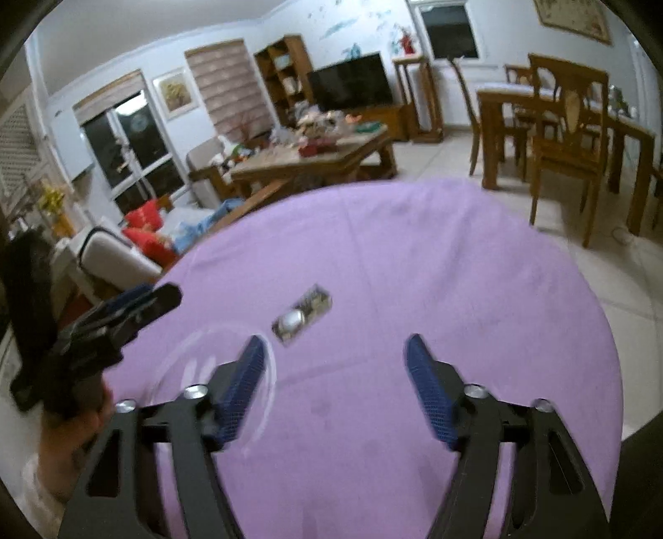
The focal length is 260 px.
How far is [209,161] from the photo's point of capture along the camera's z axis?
3293 millimetres

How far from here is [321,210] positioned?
15.60 inches

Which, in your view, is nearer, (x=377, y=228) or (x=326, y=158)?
(x=377, y=228)

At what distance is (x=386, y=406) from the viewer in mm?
153

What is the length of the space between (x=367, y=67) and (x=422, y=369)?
379.3 cm

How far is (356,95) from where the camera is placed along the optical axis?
3.075 metres

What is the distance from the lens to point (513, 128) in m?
1.522

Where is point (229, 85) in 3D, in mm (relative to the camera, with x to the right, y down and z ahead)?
(-1690, -3093, 3281)

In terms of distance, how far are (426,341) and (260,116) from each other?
4848 millimetres

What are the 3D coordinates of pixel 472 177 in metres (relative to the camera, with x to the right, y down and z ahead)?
(1.206, -0.799, 1.894)

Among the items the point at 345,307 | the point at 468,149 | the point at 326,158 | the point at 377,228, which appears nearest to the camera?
the point at 345,307

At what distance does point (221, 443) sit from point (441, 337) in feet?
0.541

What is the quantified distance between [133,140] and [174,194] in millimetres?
1123

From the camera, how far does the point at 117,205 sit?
2.646 m

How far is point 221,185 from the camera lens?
2.895 m

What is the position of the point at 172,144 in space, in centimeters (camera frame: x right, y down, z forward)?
(-233.0, -186.3, 297.0)

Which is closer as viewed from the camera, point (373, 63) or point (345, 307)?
point (345, 307)

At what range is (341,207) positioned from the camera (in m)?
0.381

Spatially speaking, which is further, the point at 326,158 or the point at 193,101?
the point at 193,101

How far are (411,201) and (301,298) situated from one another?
0.200 m

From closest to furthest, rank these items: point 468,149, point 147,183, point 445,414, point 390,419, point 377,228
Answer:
point 445,414
point 390,419
point 377,228
point 468,149
point 147,183

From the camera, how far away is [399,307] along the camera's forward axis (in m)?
0.216

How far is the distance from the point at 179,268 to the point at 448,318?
44.1cm
